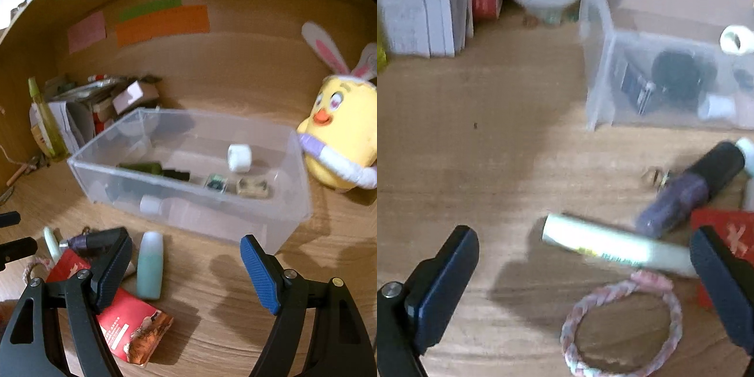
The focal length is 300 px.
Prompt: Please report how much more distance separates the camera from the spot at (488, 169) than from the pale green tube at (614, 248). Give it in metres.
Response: 0.034 m

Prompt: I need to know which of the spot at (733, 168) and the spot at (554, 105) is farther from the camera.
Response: The spot at (554, 105)

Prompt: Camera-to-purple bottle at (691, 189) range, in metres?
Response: 0.160 m

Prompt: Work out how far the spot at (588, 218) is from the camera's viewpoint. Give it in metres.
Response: 0.172 m

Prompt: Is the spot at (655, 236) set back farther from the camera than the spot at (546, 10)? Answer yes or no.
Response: No

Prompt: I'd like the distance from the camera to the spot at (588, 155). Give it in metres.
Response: 0.196 m

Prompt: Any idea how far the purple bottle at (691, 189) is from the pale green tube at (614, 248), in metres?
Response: 0.057 m

